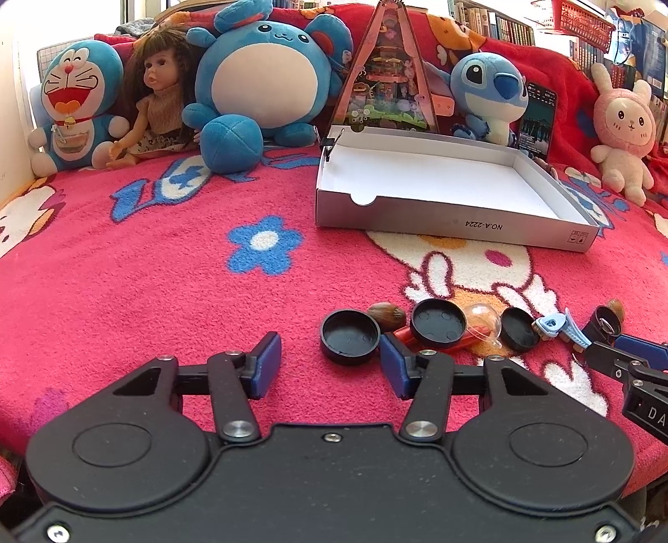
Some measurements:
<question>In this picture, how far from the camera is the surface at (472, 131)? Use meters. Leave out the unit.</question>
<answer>0.441</answer>
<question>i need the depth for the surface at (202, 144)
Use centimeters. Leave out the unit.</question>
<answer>33.1</answer>
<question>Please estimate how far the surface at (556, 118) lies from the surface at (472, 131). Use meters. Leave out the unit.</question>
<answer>0.261</answer>
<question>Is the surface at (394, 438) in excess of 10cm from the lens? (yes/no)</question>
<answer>No.</answer>
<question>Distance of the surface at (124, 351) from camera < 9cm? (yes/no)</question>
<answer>No.</answer>
